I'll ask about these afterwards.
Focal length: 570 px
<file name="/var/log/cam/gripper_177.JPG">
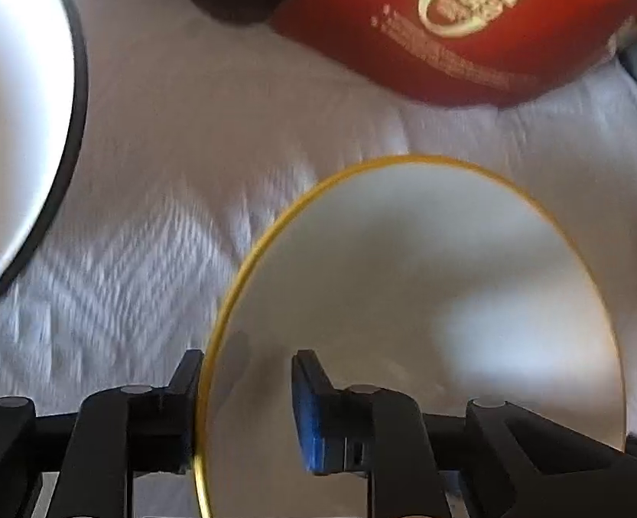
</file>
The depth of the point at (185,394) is 11 centimeters.
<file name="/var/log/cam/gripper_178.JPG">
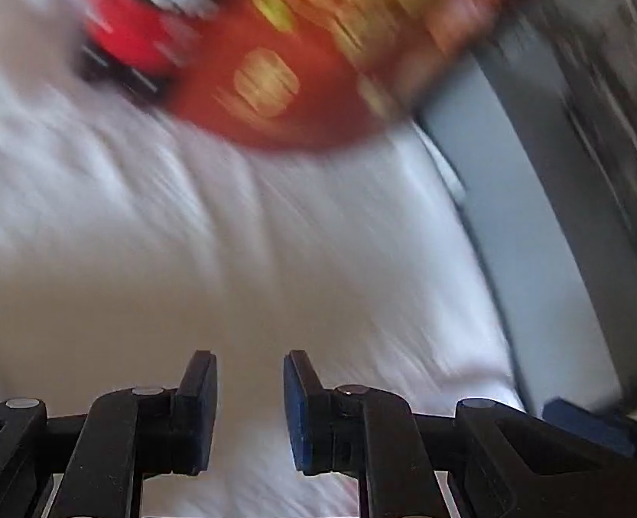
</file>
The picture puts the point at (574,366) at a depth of 39 centimeters.
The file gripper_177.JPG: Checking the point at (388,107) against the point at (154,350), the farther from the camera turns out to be the point at (388,107).
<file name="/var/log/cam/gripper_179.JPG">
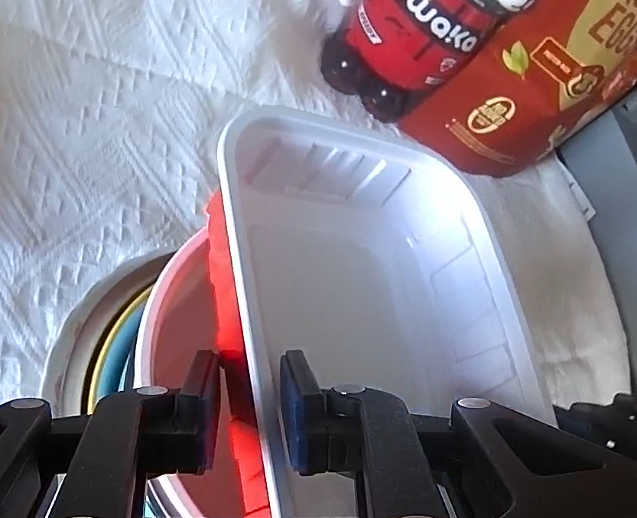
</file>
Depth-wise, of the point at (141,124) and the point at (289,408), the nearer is the point at (289,408).
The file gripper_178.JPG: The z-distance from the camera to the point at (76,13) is 34 centimeters.
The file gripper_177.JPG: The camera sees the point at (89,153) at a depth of 18 centimeters.
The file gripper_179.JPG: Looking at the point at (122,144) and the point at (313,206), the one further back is the point at (122,144).
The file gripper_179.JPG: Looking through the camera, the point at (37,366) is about 25 centimeters away.
